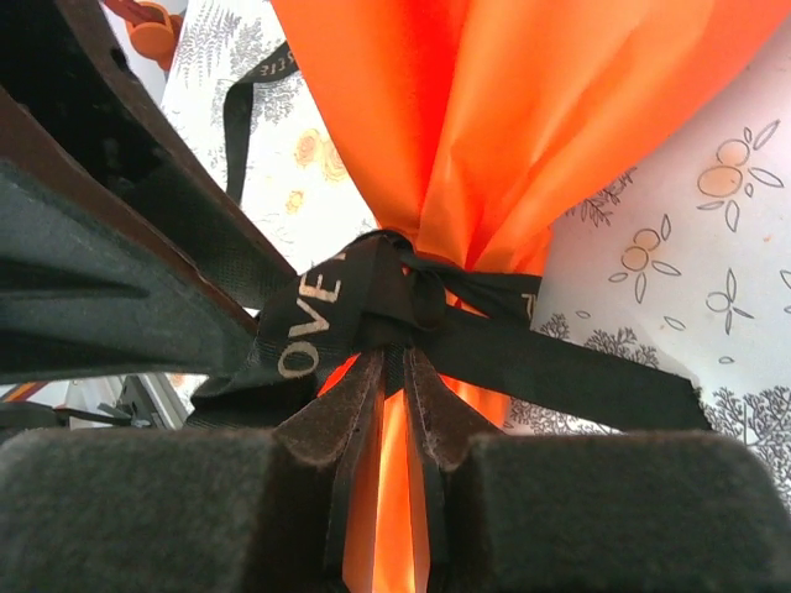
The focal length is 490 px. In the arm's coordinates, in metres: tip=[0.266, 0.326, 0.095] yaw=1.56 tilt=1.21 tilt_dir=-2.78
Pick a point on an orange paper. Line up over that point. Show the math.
Orange paper: pixel (478, 116)
Going straight down, the gripper lands at: (392, 357)
Gap right in the image ≈ 0.027 m
Gap up in the image ≈ 0.074 m
Image right, in the arm's axes = (cos(yaw), sin(yaw)) = (cos(1.56), sin(1.56)) = (0.011, 1.000)
Image up, in the arm's axes = (-sin(yaw), cos(yaw)) = (-1.000, 0.011)
Move = gap right · image right + gap up · image up = 0.027 · (0.011, 1.000) + 0.074 · (-1.000, 0.011) = (-0.074, 0.028) m
New position = tip + move = (0.266, 0.326) + (-0.074, 0.028) = (0.192, 0.354) m
Distance to move = √((-0.074)² + 0.028²) = 0.079 m
Lined up before moving (within 0.02 m)? 0.079 ≥ 0.02, so no
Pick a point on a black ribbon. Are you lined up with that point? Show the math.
Black ribbon: pixel (377, 295)
Going straight down, the gripper lands at: (392, 357)
Gap right in the image ≈ 0.004 m
Gap up in the image ≈ 0.017 m
Image right, in the arm's axes = (cos(yaw), sin(yaw)) = (cos(1.56), sin(1.56)) = (0.011, 1.000)
Image up, in the arm's axes = (-sin(yaw), cos(yaw)) = (-1.000, 0.011)
Move = gap right · image right + gap up · image up = 0.004 · (0.011, 1.000) + 0.017 · (-1.000, 0.011) = (-0.017, 0.004) m
New position = tip + move = (0.266, 0.326) + (-0.017, 0.004) = (0.249, 0.330) m
Distance to move = √((-0.017)² + 0.004²) = 0.017 m
Lined up (within 0.02 m)? 0.017 < 0.02, so yes
